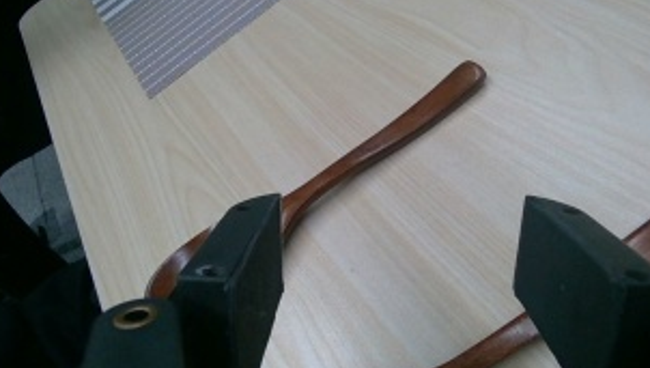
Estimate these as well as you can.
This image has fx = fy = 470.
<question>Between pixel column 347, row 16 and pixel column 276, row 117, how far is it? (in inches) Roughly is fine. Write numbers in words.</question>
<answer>three inches</answer>
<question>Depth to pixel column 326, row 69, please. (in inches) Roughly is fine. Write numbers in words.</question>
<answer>eleven inches</answer>
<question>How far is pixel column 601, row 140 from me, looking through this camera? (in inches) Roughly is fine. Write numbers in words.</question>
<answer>seven inches</answer>
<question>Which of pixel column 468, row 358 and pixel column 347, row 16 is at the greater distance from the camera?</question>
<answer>pixel column 347, row 16</answer>
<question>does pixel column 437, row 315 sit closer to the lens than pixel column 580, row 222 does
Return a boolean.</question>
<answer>false</answer>
